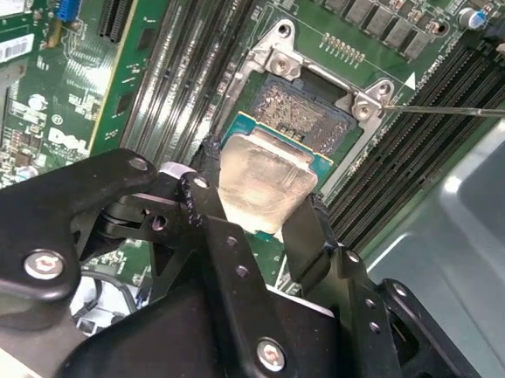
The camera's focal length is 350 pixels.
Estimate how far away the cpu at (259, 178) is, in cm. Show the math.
Real size ≈ 4.1 cm
Edge pixels: (220, 157), (301, 202)
Size in pixels = sqrt((301 - 220)^2 + (202 - 157)^2) = 93 px
Distance from the camera = focal length * real size / size in pixels = 350 * 4.1 / 93 = 15.4 cm
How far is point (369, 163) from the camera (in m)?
0.183
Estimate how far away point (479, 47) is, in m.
0.142
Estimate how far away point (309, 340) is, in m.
0.080
